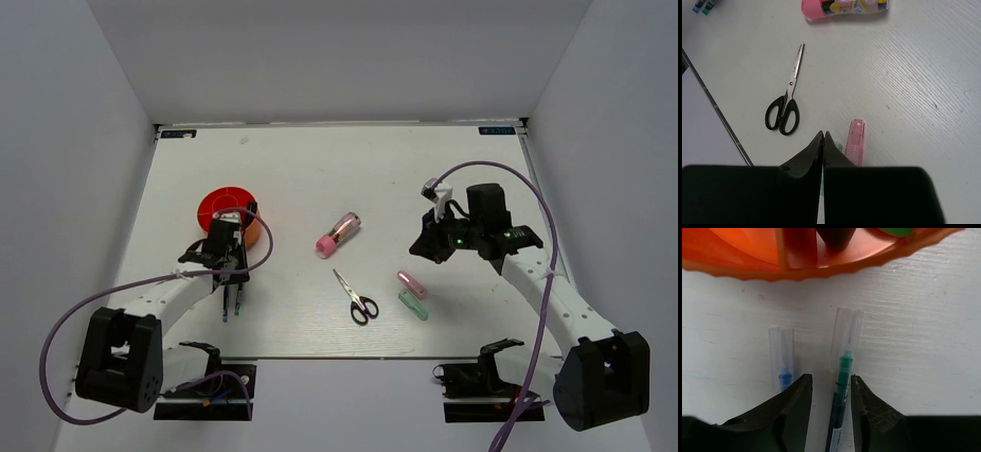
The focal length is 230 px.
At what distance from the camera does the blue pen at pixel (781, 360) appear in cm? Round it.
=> 16
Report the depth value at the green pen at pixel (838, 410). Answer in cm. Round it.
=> 16
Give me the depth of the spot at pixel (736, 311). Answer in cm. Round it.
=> 15
